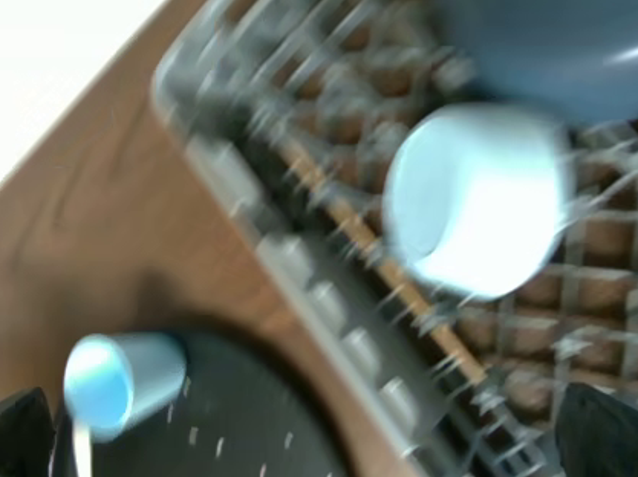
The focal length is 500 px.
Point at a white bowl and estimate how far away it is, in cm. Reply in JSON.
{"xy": [481, 176], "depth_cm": 24.9}
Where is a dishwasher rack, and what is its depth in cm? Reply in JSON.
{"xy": [306, 69], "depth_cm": 41.7}
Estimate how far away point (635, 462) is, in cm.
7.3
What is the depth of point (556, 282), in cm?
33.0
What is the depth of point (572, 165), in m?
0.326
